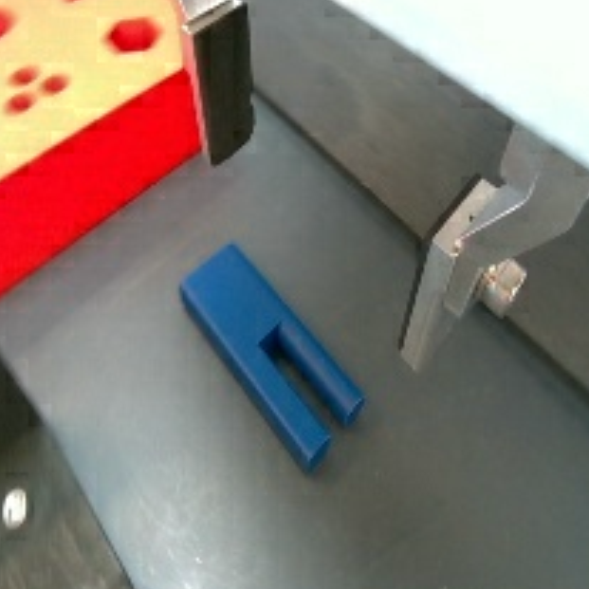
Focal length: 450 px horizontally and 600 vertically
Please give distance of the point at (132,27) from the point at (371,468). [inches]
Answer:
Somewhere around 10.0in.
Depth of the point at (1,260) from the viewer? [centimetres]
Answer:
Close to 23.6cm.
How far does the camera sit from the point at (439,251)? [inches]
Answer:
Approximately 4.5in.
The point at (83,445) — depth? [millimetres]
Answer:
It's 207mm away.
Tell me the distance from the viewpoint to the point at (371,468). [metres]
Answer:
About 0.207m from the camera.
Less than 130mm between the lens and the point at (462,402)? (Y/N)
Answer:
N
